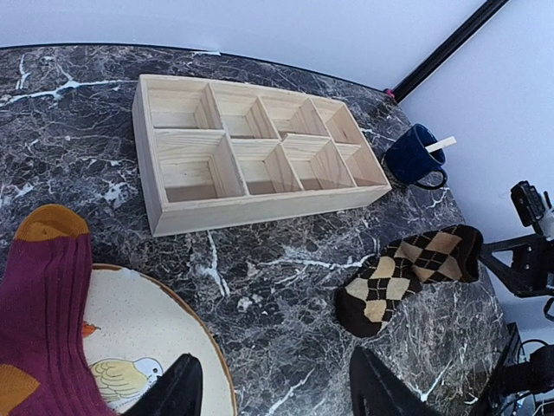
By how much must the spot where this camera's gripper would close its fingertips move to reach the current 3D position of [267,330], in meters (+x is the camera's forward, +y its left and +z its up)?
(0.175, 0.005, -0.063)

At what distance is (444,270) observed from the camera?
313mm

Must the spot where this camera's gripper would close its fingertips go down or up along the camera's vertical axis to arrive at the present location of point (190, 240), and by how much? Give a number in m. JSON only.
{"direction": "up", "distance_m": 0.022}

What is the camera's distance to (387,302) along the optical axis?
344 mm

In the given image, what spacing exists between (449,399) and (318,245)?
1.082 ft

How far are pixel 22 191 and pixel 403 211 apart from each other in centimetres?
53.1

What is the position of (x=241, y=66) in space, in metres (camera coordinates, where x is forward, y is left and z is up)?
(0.446, 0.046, 0.232)

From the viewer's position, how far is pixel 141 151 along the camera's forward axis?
0.859 feet

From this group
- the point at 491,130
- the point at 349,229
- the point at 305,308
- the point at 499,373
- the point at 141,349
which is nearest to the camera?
the point at 141,349

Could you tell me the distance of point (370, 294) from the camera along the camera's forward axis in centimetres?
33.5

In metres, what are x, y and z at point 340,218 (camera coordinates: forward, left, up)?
(0.387, -0.094, -0.013)

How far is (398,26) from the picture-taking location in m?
0.54

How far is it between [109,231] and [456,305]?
1.766ft

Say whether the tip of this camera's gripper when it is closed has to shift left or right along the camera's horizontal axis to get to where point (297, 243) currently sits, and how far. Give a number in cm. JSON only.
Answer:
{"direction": "right", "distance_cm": 2.9}

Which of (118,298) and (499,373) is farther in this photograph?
(499,373)

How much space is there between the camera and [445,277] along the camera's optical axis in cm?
31.2

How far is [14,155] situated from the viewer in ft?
0.69

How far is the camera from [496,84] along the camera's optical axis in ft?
1.82

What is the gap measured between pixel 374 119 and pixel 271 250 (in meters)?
0.43

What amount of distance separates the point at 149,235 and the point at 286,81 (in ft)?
1.20

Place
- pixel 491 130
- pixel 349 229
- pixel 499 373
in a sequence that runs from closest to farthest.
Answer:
pixel 349 229
pixel 499 373
pixel 491 130

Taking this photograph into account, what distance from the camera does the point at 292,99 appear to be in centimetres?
38.7

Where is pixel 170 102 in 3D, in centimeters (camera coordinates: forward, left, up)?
(30.9, 11.3, 12.0)

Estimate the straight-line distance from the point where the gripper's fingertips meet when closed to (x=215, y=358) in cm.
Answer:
13.8

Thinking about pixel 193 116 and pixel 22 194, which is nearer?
pixel 22 194

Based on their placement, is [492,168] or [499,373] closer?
[499,373]

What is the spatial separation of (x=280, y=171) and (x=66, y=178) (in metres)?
0.23
